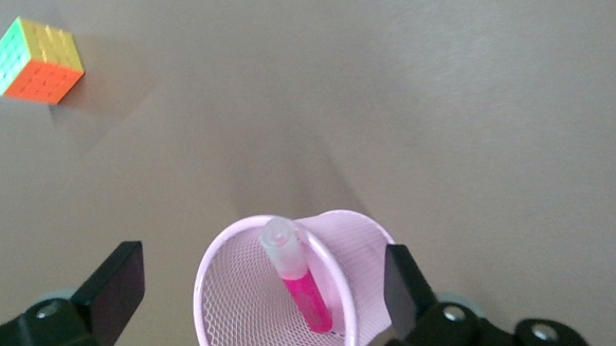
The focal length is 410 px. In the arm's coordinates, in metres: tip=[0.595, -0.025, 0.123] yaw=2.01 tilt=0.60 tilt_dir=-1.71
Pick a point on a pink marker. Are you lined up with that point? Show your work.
Pink marker: pixel (305, 289)
Where the gripper would land, going straight down: (294, 261)
Gap right in the picture ≈ -0.011 m (as if seen from straight overhead; perspective puts the point's pixel right of the landing spot)
Gap up in the picture ≈ -0.018 m
Picture right, in the arm's axes = (cos(yaw), sin(yaw)) = (cos(2.01), sin(2.01)) = (-0.425, 0.905)
Picture up, in the arm's axes = (-sin(yaw), cos(yaw)) = (-0.905, -0.425)
Move = gap right × picture right + gap up × picture up = -0.011 × (-0.425, 0.905) + (-0.018) × (-0.905, -0.425) = (0.021, -0.002) m
New position = tip + move = (0.595, -0.025) + (0.021, -0.002) = (0.616, -0.027) m
Length of the move = √(0.021² + (-0.002)²) = 0.021 m
Lined up (within 0.02 m)? 0.021 ≥ 0.02, so no
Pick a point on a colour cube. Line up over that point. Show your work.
Colour cube: pixel (37, 60)
Where the gripper would land, going straight down: (294, 261)
Gap right in the picture ≈ -0.306 m
Gap up in the picture ≈ 0.169 m
Picture right, in the arm's axes = (cos(yaw), sin(yaw)) = (cos(2.01), sin(2.01)) = (-0.425, 0.905)
Picture up, in the arm's axes = (-sin(yaw), cos(yaw)) = (-0.905, -0.425)
Move = gap right × picture right + gap up × picture up = -0.306 × (-0.425, 0.905) + 0.169 × (-0.905, -0.425) = (-0.023, -0.349) m
New position = tip + move = (0.595, -0.025) + (-0.023, -0.349) = (0.572, -0.374) m
Length of the move = √((-0.023)² + (-0.349)²) = 0.350 m
Lined up already (within 0.02 m)? 0.350 ≥ 0.02, so no
